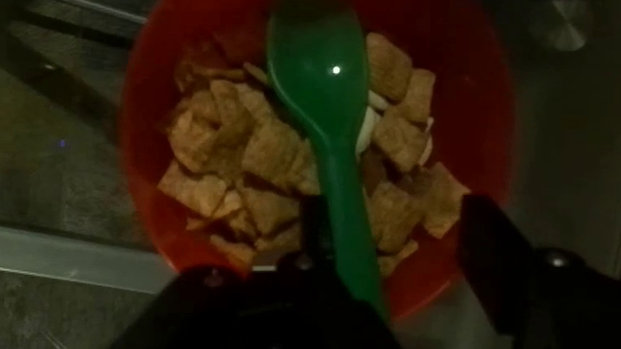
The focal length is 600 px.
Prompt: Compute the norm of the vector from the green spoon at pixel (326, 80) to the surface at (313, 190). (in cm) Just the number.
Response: 3.5

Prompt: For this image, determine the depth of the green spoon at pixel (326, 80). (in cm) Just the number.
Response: 18.8

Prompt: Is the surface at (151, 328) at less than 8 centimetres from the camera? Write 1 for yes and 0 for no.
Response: 0

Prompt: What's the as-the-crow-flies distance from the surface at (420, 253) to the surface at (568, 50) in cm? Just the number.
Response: 12.6

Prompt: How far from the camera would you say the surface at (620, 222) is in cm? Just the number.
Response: 28.6

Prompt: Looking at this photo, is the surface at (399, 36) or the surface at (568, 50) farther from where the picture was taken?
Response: surface at (568, 50)

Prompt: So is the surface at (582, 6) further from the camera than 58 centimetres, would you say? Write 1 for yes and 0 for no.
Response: 0

